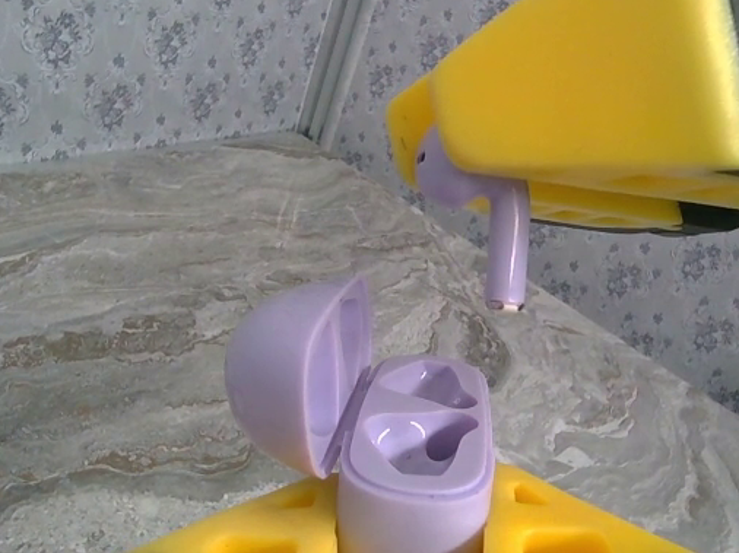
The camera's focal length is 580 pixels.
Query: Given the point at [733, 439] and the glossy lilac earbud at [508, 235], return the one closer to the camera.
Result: The glossy lilac earbud at [508, 235]
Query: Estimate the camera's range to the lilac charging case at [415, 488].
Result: 6.7 cm
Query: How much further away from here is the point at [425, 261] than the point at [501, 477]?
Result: 53.2 cm
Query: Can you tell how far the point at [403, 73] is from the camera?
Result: 76.7 cm
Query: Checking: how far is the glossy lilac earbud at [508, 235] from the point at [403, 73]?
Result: 73.1 cm
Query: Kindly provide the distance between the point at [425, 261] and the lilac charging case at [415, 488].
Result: 55.1 cm
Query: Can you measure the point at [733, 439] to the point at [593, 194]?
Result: 55.1 cm
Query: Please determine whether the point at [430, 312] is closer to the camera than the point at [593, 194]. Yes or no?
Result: No
